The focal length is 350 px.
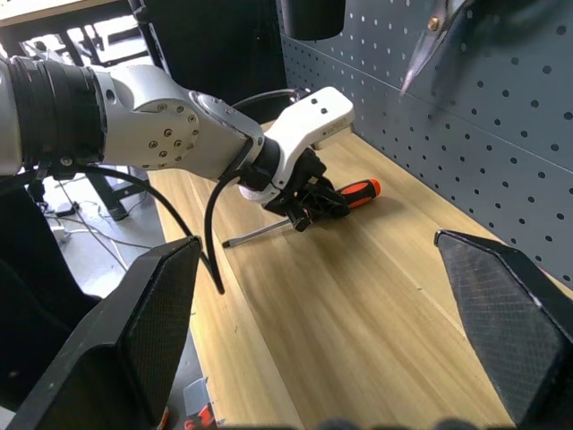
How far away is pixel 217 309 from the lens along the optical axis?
1.063ft

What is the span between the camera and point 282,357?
279 millimetres

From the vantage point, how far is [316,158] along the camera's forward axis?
32.2 centimetres

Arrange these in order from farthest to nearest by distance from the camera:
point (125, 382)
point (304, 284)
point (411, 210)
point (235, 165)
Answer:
point (411, 210)
point (304, 284)
point (235, 165)
point (125, 382)

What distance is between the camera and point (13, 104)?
18.0cm

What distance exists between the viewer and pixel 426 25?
0.307 meters

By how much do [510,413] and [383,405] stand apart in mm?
193

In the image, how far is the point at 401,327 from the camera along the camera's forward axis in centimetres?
28.1

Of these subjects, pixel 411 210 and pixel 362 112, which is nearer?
pixel 411 210

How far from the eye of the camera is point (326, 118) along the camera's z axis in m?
0.295

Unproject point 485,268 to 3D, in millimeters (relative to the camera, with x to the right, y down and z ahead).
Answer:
(47, 12, 81)

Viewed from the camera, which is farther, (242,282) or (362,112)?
(362,112)

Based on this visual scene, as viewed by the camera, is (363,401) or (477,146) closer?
(363,401)

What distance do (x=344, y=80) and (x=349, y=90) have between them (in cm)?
1.7

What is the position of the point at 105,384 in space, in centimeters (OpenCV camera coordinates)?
(-3.2, 3.0, 6.2)

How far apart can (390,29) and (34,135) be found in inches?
12.98

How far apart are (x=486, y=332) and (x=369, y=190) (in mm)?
313

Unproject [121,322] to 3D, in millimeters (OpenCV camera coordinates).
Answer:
(-29, 19, 64)

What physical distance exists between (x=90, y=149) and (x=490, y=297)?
0.219 metres

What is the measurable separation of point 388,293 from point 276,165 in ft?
0.483

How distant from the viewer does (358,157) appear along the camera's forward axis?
0.461m

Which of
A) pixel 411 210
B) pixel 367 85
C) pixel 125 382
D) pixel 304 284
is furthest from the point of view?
pixel 367 85

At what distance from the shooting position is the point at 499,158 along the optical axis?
0.295 metres
